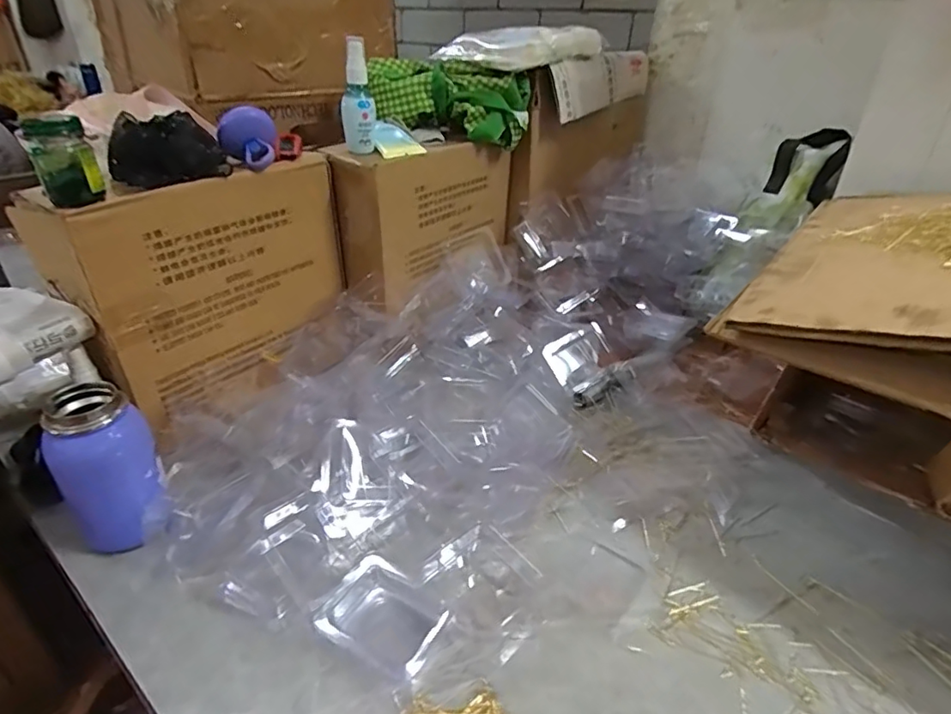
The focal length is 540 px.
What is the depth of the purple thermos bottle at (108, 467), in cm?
46.3
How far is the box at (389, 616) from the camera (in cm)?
41.9
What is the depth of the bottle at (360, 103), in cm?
62.3
